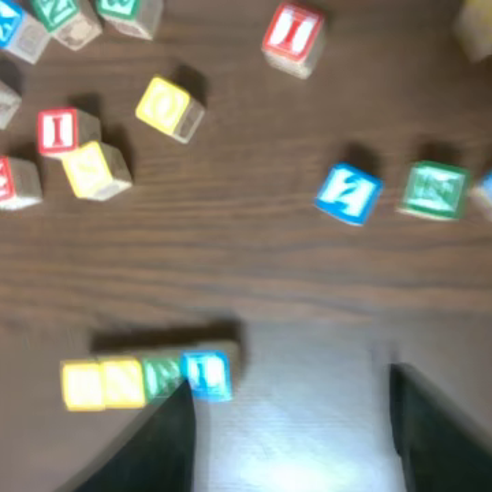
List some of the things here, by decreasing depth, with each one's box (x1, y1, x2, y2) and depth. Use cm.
- red letter block: [38, 108, 101, 159], 30.7 cm
- yellow letter block: [62, 361, 105, 411], 30.5 cm
- yellow letter block: [63, 142, 133, 201], 30.2 cm
- yellow letter block: [101, 358, 146, 409], 29.8 cm
- yellow letter block: [135, 77, 205, 144], 29.2 cm
- red letter block: [262, 3, 324, 78], 27.6 cm

